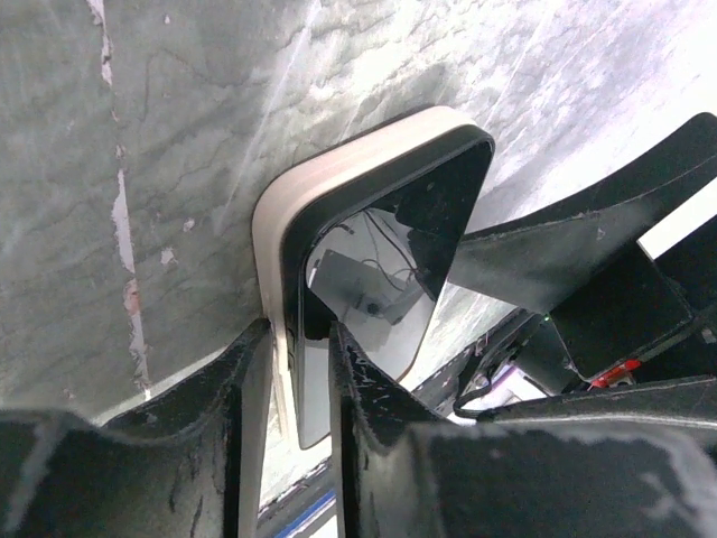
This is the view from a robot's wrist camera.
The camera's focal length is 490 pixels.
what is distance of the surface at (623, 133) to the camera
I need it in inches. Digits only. 13.8
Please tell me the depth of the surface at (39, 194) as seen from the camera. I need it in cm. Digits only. 7.8
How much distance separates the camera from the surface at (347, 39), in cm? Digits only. 11.0
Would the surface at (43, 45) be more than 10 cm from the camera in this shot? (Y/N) N.
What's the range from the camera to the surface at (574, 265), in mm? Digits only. 210
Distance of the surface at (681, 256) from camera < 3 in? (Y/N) N.
